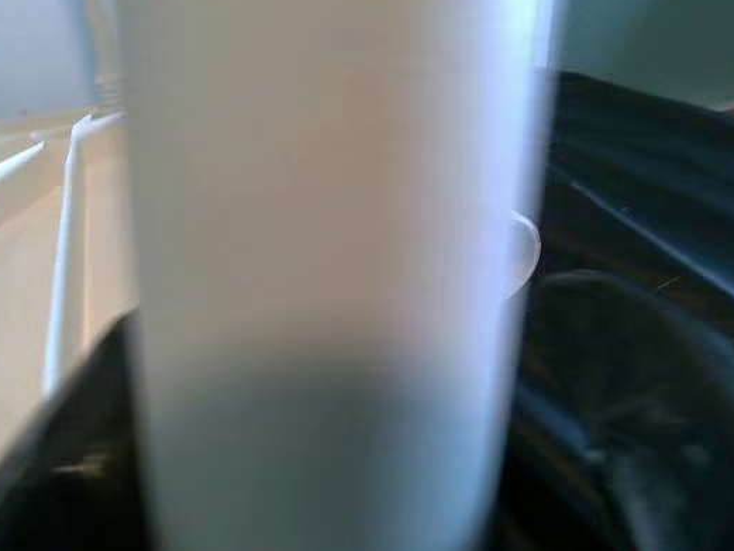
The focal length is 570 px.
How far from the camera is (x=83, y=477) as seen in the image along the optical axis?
0.06 metres

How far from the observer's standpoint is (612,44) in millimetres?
782

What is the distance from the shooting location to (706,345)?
7.3cm

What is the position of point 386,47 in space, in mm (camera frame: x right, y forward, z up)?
(2, 55, 22)

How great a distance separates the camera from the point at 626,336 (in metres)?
0.08

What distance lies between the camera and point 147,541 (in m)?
0.06

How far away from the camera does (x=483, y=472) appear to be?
6.5cm

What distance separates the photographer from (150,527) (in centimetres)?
6.5

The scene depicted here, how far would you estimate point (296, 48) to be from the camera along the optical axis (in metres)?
0.05

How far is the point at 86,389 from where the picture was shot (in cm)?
6.5
